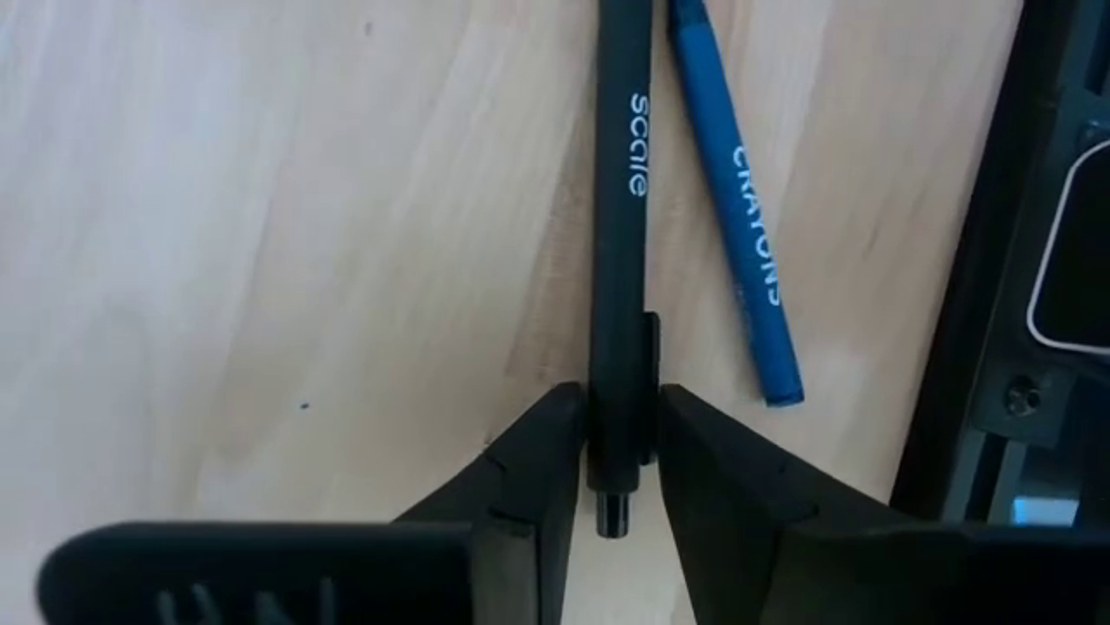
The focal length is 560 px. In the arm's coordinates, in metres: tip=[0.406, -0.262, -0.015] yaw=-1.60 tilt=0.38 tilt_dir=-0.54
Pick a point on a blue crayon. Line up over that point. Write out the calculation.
Blue crayon: at (737, 200)
Going straight down, the gripper lands at: (612, 415)
Offset right in the picture ≈ 0.015 m
Offset up in the picture ≈ 0.038 m
Picture right, in the arm's axes = (cos(yaw), sin(yaw)) = (cos(-1.60), sin(-1.60)) = (-0.029, -1.000)
Picture up, in the arm's axes = (-sin(yaw), cos(yaw)) = (1.000, -0.029)
Move = offset right × picture right + offset up × picture up = 0.015 × (-0.029, -1.000) + 0.038 × (1.000, -0.029) = (0.038, -0.016) m
Target = tip + move = (0.406, -0.262) + (0.038, -0.016) = (0.444, -0.278) m
Length of the move = √(0.038² + (-0.016)²) = 0.041 m
Lined up before moving (within 0.02 m)? 0.041 ≥ 0.02, so no
